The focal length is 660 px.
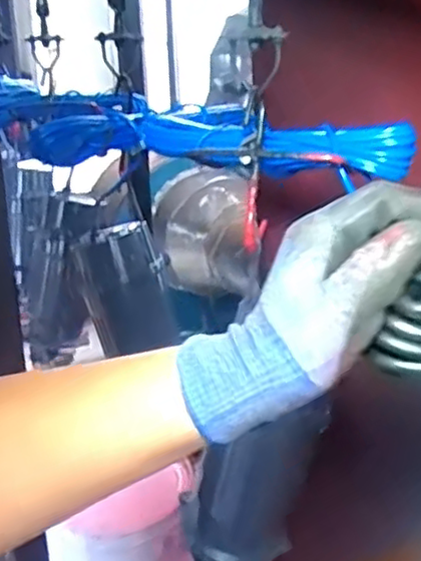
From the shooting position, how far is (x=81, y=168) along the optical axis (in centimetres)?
204.0

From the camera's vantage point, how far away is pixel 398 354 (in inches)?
13.52

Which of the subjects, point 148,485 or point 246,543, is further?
point 148,485

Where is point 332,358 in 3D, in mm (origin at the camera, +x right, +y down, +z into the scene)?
(61, 38, 331)

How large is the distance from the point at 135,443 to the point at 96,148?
0.671 meters

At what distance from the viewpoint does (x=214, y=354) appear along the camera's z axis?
36.4 centimetres

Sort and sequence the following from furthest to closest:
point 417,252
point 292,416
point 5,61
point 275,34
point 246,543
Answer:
point 5,61 → point 246,543 → point 292,416 → point 275,34 → point 417,252

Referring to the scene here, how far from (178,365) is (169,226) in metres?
2.468

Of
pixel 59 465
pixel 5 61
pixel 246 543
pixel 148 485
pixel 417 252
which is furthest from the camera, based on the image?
pixel 5 61

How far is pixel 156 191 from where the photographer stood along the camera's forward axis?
9.619 ft

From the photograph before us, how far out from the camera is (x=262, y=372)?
0.351 m

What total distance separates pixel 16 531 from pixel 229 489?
0.487 m

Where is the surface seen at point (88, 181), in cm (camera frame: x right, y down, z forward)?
(-36.9, -31.0, 209.2)

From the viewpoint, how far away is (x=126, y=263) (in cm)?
111.3

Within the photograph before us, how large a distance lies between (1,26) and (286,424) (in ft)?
4.084

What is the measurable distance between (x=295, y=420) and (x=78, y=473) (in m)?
0.450

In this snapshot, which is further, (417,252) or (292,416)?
(292,416)

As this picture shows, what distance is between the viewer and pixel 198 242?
283.9 centimetres

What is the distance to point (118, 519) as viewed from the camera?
55.04 inches

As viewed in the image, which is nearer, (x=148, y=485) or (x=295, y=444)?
(x=295, y=444)

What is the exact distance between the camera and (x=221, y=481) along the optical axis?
0.830m

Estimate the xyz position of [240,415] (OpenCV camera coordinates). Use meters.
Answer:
(0.017, 0.069, 0.359)

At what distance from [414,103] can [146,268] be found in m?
0.700
